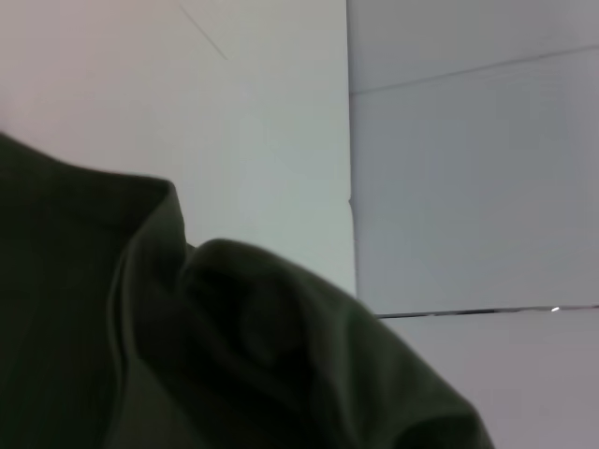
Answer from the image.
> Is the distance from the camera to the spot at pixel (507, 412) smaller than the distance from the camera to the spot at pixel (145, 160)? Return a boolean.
False
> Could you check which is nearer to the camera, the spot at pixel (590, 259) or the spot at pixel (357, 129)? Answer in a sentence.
Measured from the camera, the closer of the spot at pixel (590, 259) and the spot at pixel (357, 129) is the spot at pixel (590, 259).
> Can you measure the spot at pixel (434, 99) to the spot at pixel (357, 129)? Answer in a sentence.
The 3D distance between the spot at pixel (434, 99) and the spot at pixel (357, 129) comes to 13 cm.
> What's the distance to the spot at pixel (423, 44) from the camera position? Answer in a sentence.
The camera sees the spot at pixel (423, 44) at a depth of 93 cm.
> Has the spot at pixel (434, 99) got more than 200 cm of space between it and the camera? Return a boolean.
False
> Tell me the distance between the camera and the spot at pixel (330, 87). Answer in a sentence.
The distance between the lens and the spot at pixel (330, 87) is 86 cm.
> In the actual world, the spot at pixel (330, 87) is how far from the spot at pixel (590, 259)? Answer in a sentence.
As the crow flies, the spot at pixel (330, 87) to the spot at pixel (590, 259) is 44 cm.
